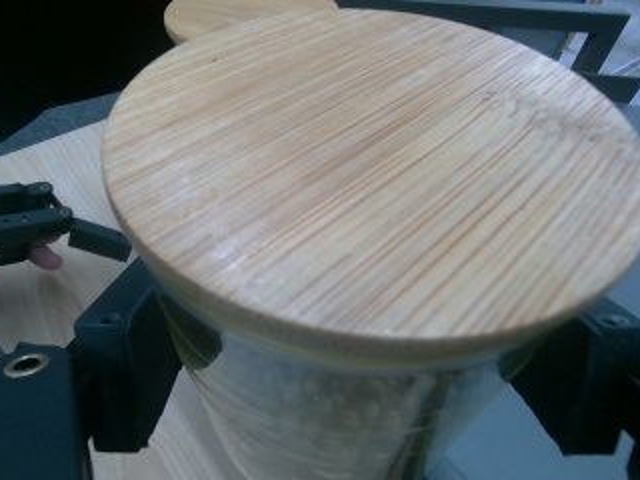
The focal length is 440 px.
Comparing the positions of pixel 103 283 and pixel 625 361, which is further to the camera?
pixel 103 283

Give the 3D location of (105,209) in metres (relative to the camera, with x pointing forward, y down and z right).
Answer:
(0.374, -0.027, -0.190)

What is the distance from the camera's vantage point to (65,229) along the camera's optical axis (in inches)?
10.81

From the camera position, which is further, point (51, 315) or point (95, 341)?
point (51, 315)

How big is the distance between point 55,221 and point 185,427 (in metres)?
0.152

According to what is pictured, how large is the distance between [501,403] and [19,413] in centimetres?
15.2

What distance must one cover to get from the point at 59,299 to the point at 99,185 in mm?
126

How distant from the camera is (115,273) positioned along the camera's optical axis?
0.330m

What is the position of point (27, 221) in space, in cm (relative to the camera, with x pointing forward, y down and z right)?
(25.6, -1.2, -18.0)

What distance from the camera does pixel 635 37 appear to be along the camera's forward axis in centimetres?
224.6

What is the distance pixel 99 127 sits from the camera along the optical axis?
17.97 inches

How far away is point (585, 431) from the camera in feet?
0.237

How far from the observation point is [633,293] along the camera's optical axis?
7.68 inches

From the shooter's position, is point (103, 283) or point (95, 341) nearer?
point (95, 341)

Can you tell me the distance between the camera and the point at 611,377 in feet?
0.228

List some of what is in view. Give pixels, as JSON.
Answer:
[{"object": "lid", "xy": [375, 171]}]

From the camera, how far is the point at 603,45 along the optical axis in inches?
10.28
